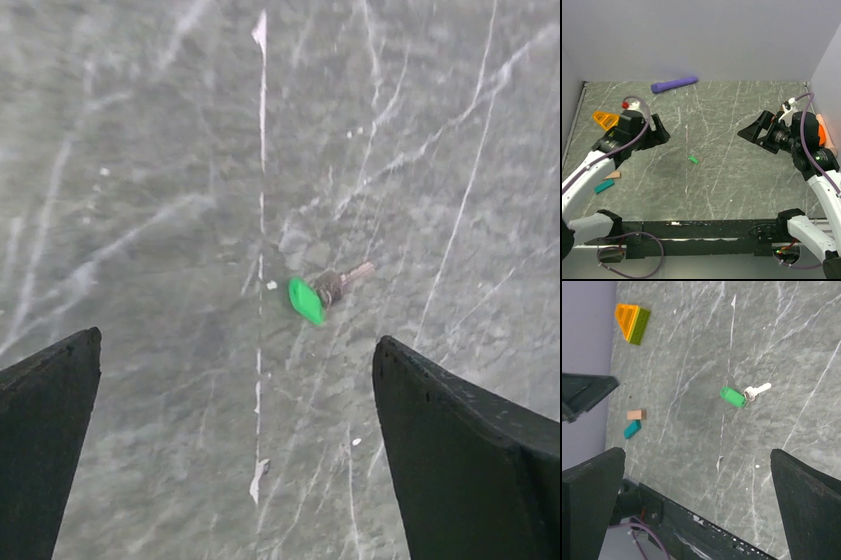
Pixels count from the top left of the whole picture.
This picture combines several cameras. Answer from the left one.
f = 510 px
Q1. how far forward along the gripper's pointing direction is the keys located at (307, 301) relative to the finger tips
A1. About 12.2 cm along the axis.

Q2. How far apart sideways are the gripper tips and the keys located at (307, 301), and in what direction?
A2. 3.9 cm right to line up with the keys located at (307, 301).

